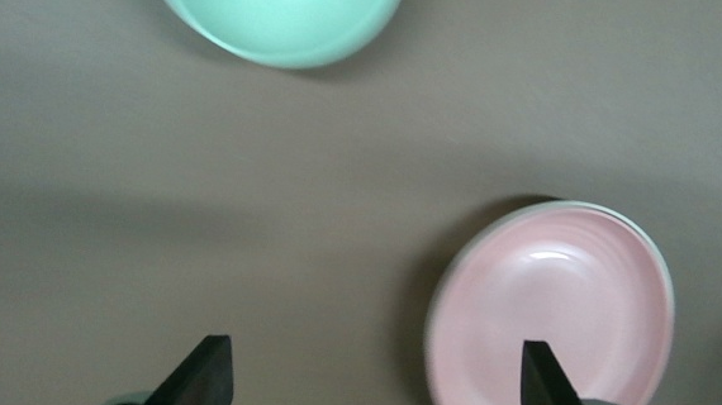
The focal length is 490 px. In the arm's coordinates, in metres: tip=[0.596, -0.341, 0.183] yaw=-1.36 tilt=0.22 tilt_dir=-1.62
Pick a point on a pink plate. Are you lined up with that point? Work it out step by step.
Pink plate: at (565, 275)
Where the gripper would land: (338, 233)
Gap right in the image: about 0.161 m
Gap up in the image: about -0.037 m
Image right, in the arm's axes = (cos(yaw), sin(yaw)) = (cos(-1.36), sin(-1.36)) = (0.209, -0.978)
Image up, in the arm's axes = (-sin(yaw), cos(yaw)) = (0.978, 0.209)
Move = gap right * image right + gap up * image up = 0.161 * (0.209, -0.978) + (-0.037) * (0.978, 0.209) = (-0.003, -0.165) m
New position = tip + move = (0.596, -0.341) + (-0.003, -0.165) = (0.593, -0.506) m
Distance to move = sqrt((-0.003)^2 + (-0.165)^2) = 0.165 m
Lined up (within 0.02 m)? 0.165 >= 0.02, so no
